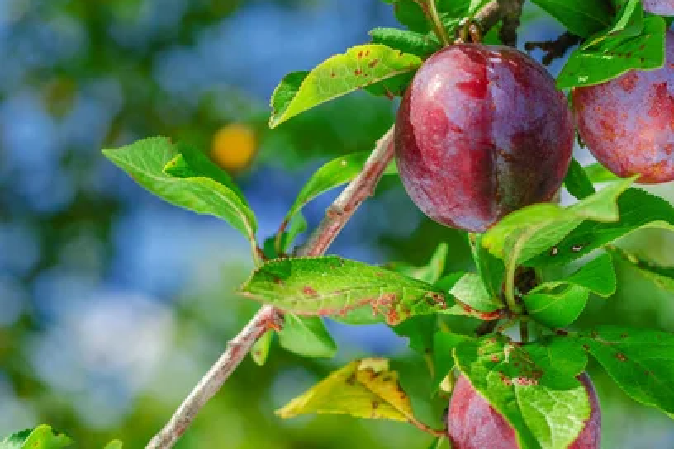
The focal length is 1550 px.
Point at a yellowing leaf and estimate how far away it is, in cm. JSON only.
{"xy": [355, 393], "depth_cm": 46.4}
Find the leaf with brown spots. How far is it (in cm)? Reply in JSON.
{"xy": [346, 291], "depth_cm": 37.7}
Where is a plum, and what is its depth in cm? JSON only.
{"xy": [481, 136], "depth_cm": 38.3}
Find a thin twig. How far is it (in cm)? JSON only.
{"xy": [319, 246], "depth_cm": 43.9}
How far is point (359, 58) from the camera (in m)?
0.40
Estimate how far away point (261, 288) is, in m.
0.36
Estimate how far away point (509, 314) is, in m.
0.42
